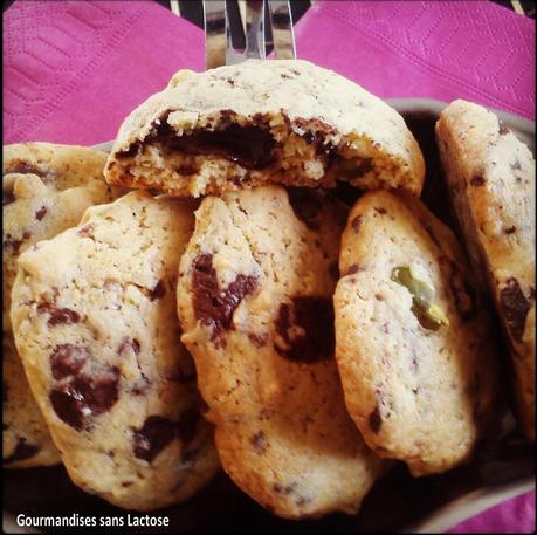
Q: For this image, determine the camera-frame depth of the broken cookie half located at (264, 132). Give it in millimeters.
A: 231
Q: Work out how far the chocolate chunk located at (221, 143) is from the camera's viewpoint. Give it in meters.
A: 0.23
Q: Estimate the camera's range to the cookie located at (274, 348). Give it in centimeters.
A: 23
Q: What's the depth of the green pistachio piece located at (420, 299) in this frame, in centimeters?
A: 23
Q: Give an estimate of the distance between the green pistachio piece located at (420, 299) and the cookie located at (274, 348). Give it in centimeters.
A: 3
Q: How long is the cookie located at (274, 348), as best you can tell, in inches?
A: 3
